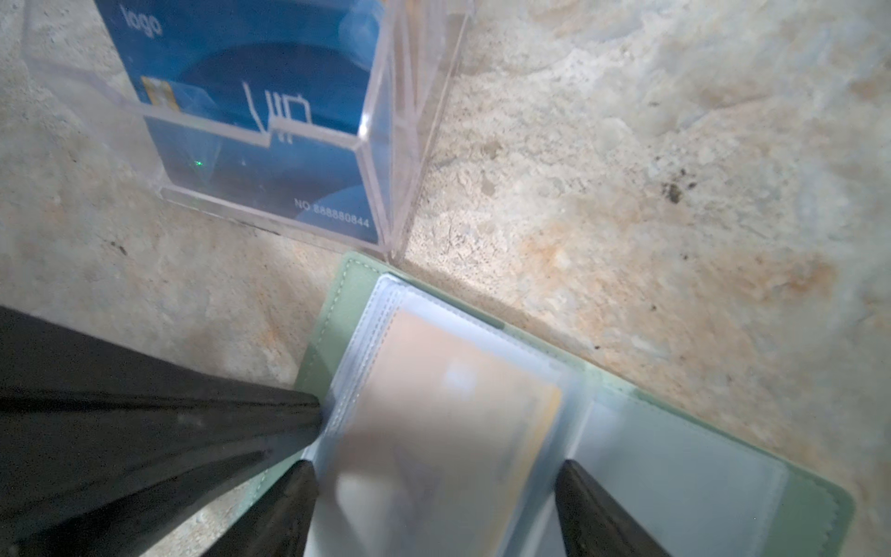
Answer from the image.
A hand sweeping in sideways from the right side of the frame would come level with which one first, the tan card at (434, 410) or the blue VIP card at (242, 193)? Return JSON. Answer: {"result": "the tan card"}
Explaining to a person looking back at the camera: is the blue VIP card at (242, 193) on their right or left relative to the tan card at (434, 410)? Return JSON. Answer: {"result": "right"}
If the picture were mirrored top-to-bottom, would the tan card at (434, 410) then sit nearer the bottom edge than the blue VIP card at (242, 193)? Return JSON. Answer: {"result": "no"}
